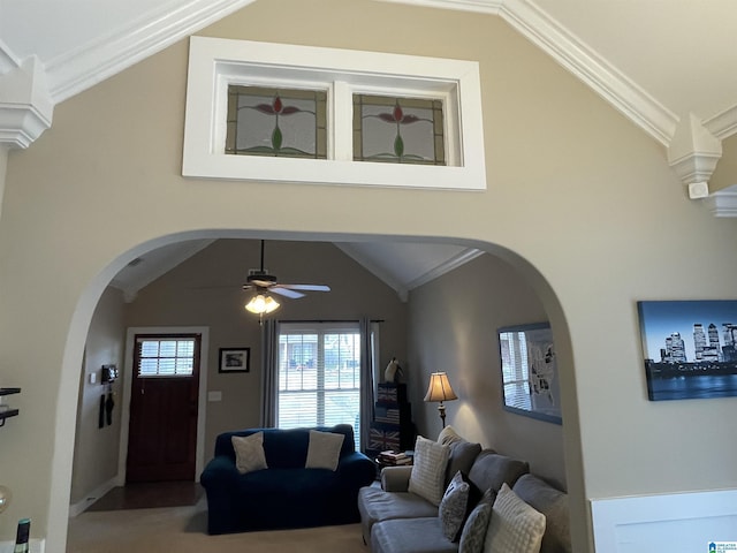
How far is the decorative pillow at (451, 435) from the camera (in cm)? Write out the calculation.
Edges: (446, 426), (460, 441)
True size ~ 19.4 cm
Size in the image = sqrt((460 - 446)**2 + (441 - 426)**2) = 21 px
Focal length ~ 480 px
Depth = focal length * true size / size in the image = 480 * 19.4 / 21 = 443.4 cm
